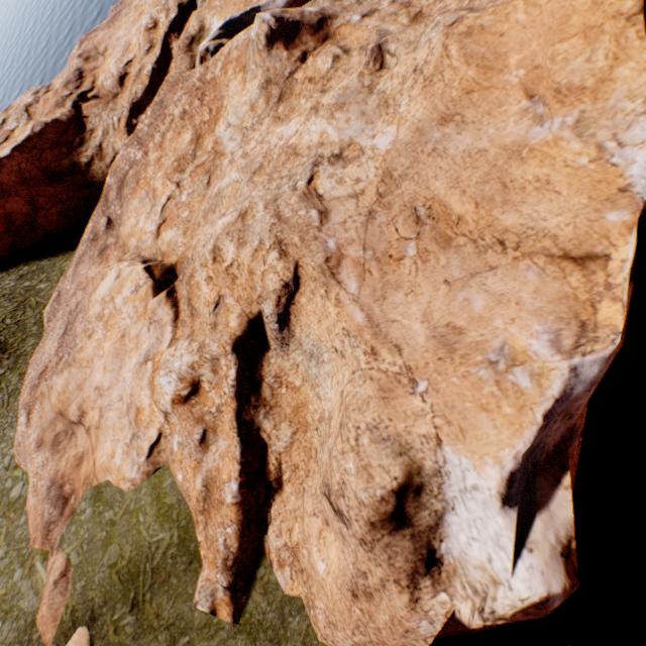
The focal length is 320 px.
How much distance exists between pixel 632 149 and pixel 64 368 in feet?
101

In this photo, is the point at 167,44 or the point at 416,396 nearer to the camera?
the point at 416,396

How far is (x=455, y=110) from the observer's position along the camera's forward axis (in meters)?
13.9

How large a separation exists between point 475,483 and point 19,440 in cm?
2653

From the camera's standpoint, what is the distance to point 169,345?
18.3 m

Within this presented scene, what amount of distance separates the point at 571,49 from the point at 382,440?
1607 cm

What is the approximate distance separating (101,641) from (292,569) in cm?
918

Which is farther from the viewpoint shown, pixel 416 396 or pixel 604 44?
pixel 604 44

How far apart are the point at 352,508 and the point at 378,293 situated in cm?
778

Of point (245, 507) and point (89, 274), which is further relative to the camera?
point (89, 274)

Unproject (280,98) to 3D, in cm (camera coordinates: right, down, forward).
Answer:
(-297, -1553, 2233)

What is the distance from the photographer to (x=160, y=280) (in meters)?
20.9

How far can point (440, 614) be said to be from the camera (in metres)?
9.84

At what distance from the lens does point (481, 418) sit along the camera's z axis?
958 cm

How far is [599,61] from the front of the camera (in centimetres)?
1173

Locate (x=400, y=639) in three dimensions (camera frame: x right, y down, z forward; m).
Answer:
(2.49, 10.21, 10.42)

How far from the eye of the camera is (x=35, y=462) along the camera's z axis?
19.2 meters

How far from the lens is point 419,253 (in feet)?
44.6

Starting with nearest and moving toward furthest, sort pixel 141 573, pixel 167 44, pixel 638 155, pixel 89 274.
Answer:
pixel 638 155 < pixel 141 573 < pixel 89 274 < pixel 167 44

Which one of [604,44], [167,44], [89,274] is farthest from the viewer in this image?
[167,44]

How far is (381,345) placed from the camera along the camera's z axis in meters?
11.5

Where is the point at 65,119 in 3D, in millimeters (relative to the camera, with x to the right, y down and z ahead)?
(-29417, -23200, 36844)

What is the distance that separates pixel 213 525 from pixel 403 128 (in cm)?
2007
